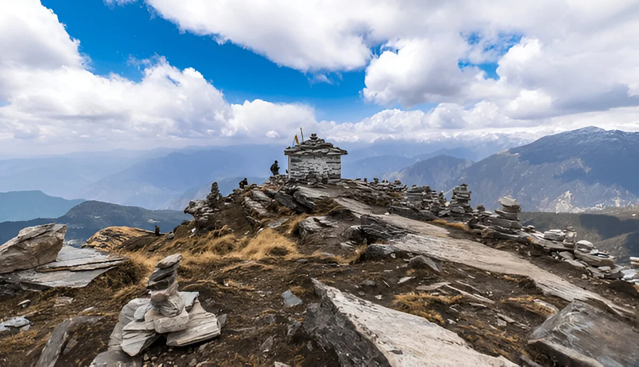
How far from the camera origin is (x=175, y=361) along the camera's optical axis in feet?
20.0

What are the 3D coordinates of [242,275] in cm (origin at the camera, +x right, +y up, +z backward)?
(-348, -415, -1188)

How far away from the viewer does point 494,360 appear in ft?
16.9

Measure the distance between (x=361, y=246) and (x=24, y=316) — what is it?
1377 centimetres

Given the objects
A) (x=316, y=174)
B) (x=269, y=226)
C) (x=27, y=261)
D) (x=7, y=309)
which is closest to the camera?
(x=7, y=309)

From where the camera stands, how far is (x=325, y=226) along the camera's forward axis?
18359mm

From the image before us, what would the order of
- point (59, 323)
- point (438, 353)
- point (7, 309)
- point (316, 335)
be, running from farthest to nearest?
point (7, 309)
point (59, 323)
point (316, 335)
point (438, 353)

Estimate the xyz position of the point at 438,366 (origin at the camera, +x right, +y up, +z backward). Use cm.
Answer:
(219, -337, -484)

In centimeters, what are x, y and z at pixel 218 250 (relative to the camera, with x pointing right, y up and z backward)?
(-719, -476, -1875)

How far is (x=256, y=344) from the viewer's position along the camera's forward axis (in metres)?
6.62

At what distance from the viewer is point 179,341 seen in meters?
6.42

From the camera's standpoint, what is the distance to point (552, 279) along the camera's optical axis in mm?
10367

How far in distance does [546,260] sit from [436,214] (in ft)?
26.7

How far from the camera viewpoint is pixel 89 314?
859 cm

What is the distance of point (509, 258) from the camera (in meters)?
12.6

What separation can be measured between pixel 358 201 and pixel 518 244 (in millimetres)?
12680

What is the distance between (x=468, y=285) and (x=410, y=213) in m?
10.1

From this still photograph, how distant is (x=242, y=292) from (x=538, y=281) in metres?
11.3

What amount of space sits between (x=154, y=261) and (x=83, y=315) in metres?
8.02

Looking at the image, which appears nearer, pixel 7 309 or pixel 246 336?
pixel 246 336

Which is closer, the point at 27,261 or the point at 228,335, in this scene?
the point at 228,335

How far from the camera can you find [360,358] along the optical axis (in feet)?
17.4

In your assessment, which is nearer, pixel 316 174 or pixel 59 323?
pixel 59 323
